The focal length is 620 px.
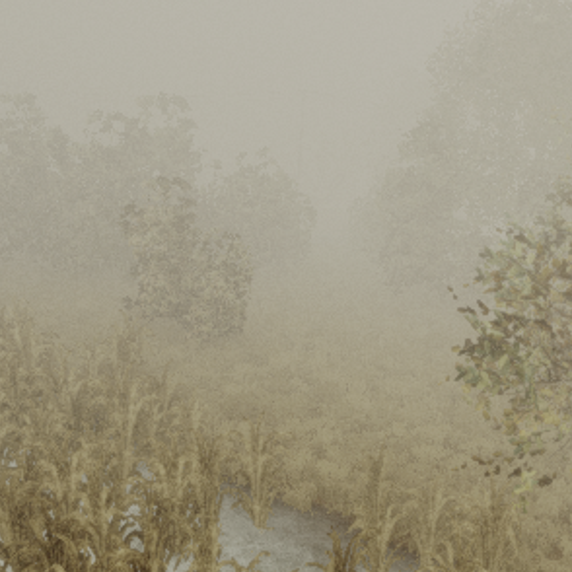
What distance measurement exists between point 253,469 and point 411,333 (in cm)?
1075

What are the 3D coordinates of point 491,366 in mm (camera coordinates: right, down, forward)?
(2558, 995, 7391)

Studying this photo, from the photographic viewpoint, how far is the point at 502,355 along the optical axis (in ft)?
25.1

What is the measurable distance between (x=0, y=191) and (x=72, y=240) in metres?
5.28

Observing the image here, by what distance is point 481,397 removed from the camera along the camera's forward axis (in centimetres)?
742

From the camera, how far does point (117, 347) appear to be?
43.3ft

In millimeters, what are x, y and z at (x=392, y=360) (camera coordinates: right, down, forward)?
(2815, 1920, 15838)

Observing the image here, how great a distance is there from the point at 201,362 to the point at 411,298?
12.2 metres

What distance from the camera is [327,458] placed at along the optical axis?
10849 millimetres

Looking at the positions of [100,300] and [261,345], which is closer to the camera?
[261,345]

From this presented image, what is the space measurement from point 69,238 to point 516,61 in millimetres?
17510

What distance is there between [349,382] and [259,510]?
17.4 feet

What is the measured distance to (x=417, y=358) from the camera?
1636 cm

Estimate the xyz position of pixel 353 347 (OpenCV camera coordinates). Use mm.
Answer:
(1991, 1708, 17431)

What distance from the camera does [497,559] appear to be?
23.5ft

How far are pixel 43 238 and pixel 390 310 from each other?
14.4m

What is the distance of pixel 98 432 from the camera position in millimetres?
10758

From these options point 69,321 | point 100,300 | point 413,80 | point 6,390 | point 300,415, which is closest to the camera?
point 6,390

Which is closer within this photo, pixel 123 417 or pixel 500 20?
pixel 123 417

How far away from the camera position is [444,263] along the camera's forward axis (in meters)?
25.3

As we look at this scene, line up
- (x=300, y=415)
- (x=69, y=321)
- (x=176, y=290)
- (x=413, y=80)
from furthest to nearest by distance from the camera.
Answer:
(x=413, y=80)
(x=69, y=321)
(x=176, y=290)
(x=300, y=415)
